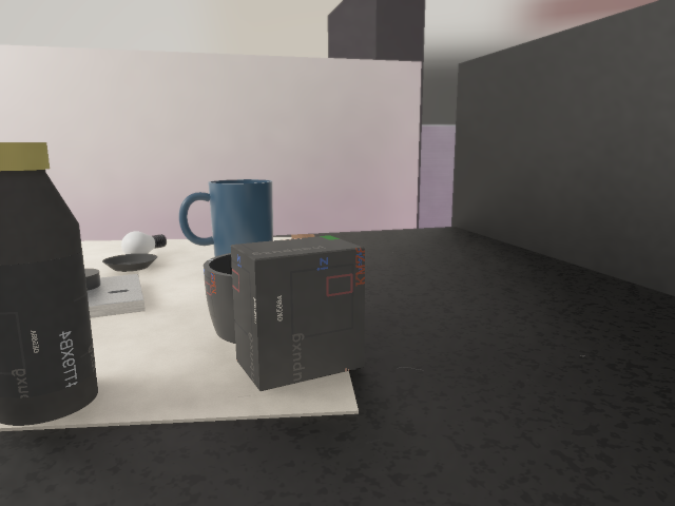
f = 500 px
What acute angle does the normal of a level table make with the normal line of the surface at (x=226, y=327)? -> 78°.
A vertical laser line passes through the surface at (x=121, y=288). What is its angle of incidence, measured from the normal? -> 1°.
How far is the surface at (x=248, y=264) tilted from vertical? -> 1°.
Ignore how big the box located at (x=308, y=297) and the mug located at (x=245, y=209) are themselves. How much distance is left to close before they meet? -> 26.5 cm.
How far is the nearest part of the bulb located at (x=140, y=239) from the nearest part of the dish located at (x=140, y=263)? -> 0.4 cm.
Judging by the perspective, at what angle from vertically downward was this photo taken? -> 78°.
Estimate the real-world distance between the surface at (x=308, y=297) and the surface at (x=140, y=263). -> 33.1 cm.
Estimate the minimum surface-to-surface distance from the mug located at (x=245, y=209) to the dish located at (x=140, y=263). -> 3.9 cm.
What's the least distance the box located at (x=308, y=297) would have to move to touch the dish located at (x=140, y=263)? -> 27.7 cm.
